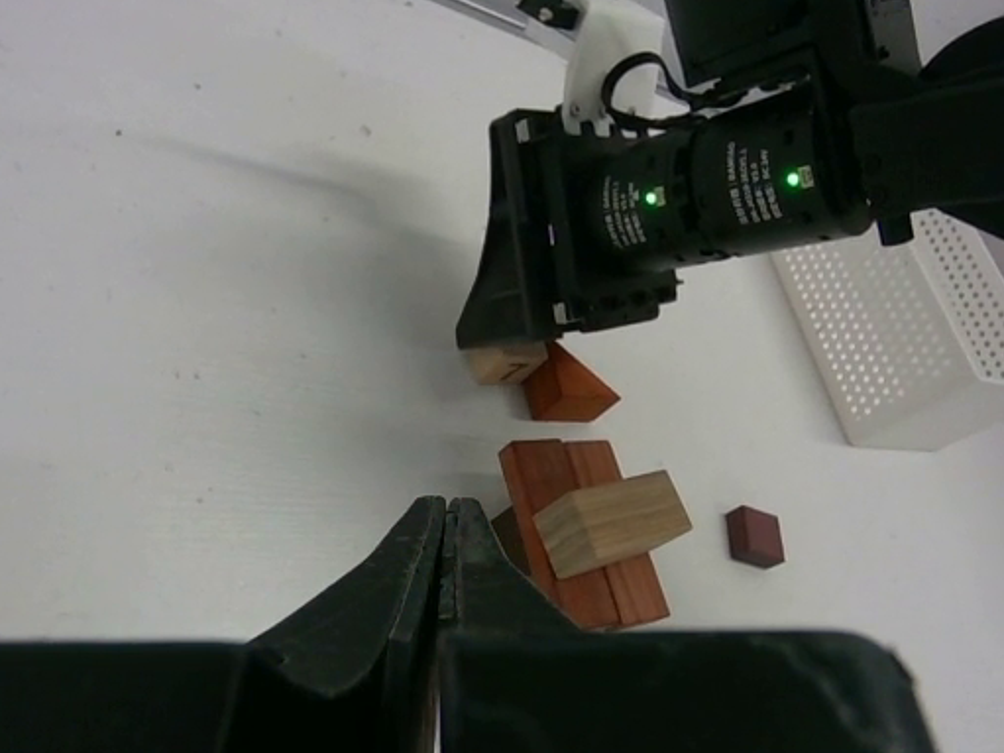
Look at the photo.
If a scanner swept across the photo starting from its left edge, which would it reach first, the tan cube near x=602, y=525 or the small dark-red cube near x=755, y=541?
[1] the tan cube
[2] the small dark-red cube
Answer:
[1]
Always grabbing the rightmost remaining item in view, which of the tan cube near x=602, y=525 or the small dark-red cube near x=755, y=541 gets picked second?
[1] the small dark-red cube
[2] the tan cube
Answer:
[2]
